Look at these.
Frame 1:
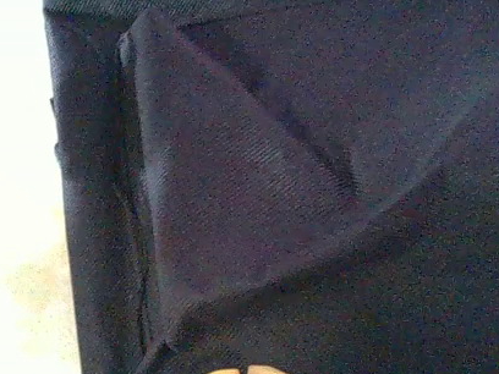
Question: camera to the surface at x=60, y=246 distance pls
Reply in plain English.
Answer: Close to 23.1 cm.

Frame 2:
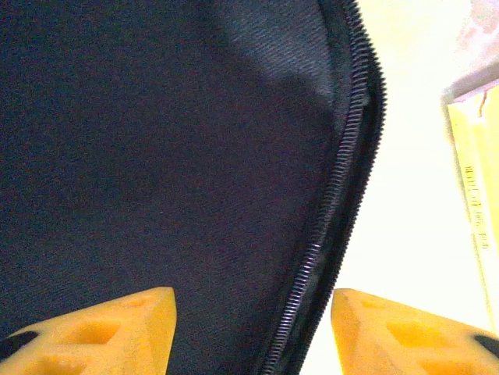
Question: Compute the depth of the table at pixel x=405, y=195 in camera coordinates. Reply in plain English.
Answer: Roughly 18.3 cm.

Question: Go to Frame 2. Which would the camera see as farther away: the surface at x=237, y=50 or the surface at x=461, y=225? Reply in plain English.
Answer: The surface at x=461, y=225, by depth.

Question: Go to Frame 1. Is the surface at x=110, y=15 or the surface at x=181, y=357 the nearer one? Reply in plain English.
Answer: Looks like the surface at x=181, y=357.

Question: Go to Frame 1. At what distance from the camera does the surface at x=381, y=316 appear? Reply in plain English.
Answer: Close to 16.0 cm.

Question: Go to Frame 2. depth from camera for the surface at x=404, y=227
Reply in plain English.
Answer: It's roughly 18.7 cm from the lens.

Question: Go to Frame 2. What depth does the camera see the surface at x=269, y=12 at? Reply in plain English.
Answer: Maybe 13.9 cm.

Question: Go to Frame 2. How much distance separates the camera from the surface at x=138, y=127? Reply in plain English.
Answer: Looks like 14.1 cm.

